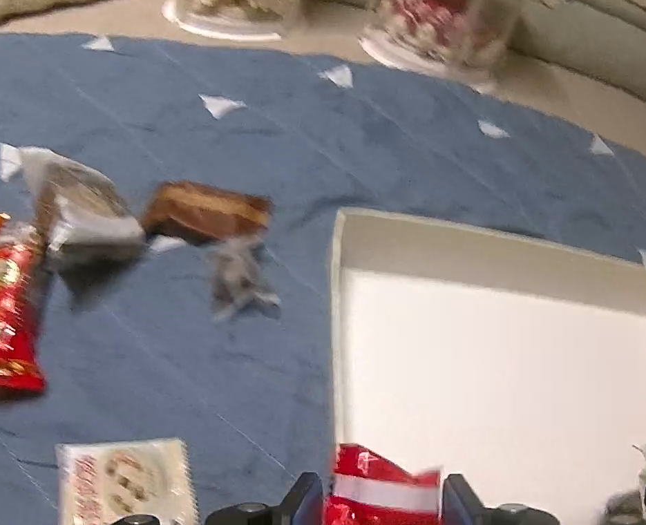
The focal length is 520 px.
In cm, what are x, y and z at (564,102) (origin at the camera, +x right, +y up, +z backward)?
(36.4, 26.7, -72.0)

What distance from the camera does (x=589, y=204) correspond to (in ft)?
1.607

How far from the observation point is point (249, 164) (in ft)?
1.359

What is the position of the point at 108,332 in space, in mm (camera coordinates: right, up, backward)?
(-133, -38, -297)

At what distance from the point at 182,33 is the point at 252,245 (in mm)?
411

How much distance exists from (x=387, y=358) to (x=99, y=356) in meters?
0.178

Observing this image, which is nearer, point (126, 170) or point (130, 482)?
point (130, 482)

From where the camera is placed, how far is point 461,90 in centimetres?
56.3

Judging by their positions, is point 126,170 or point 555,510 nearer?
point 555,510

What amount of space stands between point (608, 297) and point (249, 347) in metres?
0.294

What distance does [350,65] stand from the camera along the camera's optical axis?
551 millimetres

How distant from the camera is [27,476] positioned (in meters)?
0.220

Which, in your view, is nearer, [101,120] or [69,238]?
[69,238]

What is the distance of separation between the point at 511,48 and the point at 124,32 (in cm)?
62.0

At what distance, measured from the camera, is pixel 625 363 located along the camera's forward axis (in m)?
0.356

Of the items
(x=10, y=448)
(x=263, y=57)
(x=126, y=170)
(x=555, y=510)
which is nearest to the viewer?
(x=10, y=448)

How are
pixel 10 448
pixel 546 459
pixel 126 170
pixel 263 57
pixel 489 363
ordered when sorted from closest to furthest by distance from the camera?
pixel 10 448
pixel 546 459
pixel 489 363
pixel 126 170
pixel 263 57

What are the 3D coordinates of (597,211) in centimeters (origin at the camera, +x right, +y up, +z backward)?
(28.4, 6.4, -48.7)

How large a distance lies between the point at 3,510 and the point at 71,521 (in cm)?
4.3

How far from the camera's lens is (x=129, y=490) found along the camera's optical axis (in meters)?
0.223

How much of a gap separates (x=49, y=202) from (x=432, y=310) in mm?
267

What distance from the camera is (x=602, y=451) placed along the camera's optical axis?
29.7cm

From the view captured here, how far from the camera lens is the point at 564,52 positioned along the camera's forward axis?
0.810 metres
